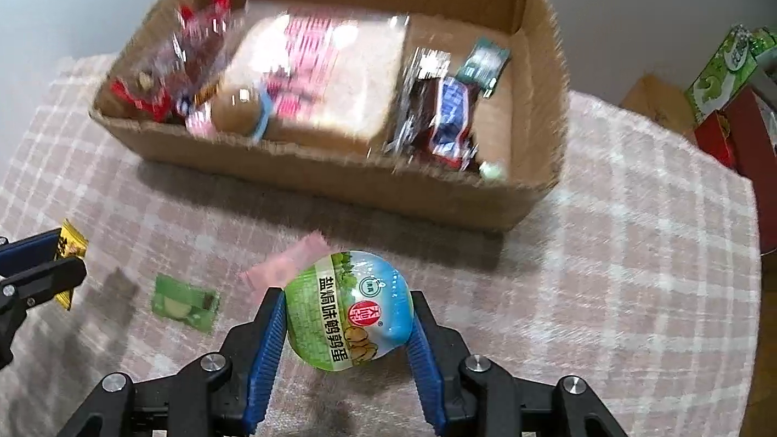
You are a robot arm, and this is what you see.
Give your best guess for how wide the round green egg snack located at (349, 305) is.
A) 1.0 in
B) 4.3 in
C) 1.7 in
D) 2.7 in

C

Which is the more distant of the round green egg snack located at (349, 305) and the teal packet located at (483, 67)?
A) the round green egg snack
B) the teal packet

B

How far away does the cardboard box located at (502, 6) sit from the point where this was shot?
A) 4.3 in
B) 7.3 in

B

